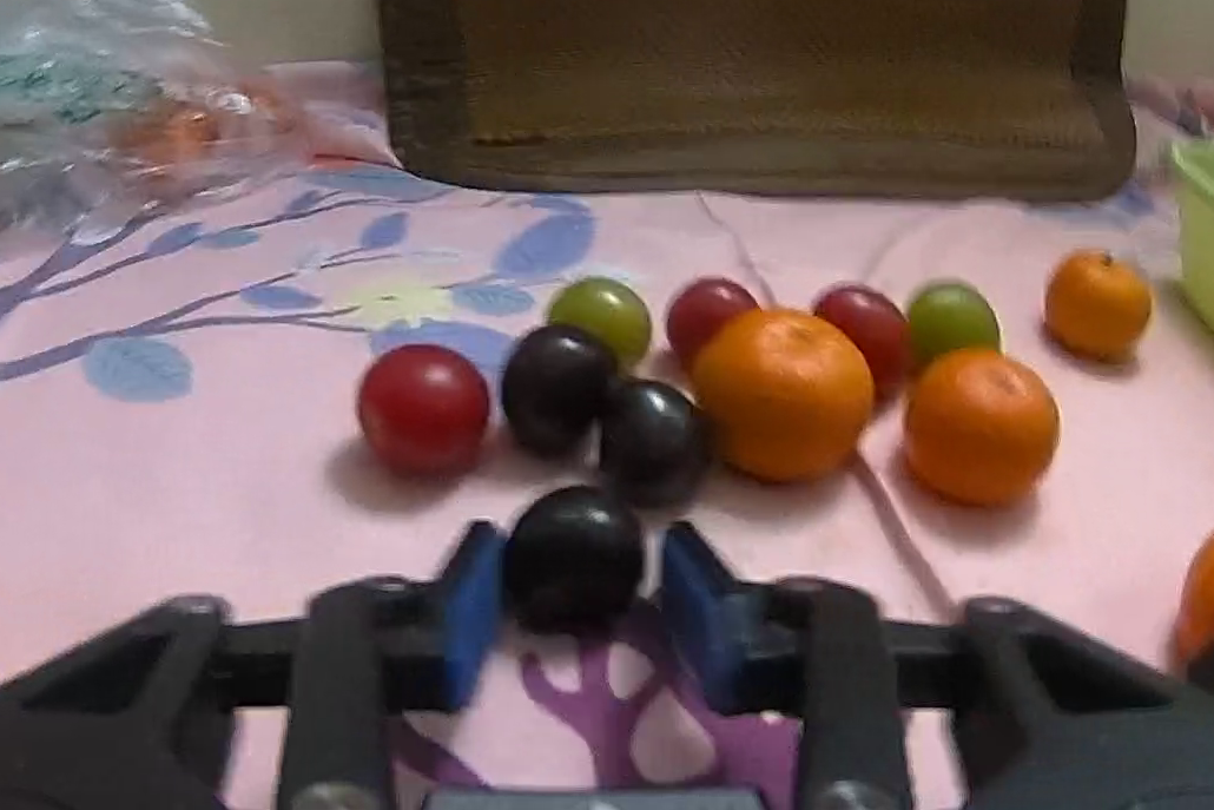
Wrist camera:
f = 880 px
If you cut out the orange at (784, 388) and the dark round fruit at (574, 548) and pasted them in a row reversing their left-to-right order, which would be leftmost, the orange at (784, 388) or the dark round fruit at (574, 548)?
the orange
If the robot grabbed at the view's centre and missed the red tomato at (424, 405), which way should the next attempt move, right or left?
left
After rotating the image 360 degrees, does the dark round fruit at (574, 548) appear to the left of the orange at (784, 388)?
yes
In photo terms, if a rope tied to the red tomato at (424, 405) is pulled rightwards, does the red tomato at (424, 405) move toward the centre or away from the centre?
toward the centre
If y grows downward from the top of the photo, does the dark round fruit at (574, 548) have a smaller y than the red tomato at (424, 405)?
no
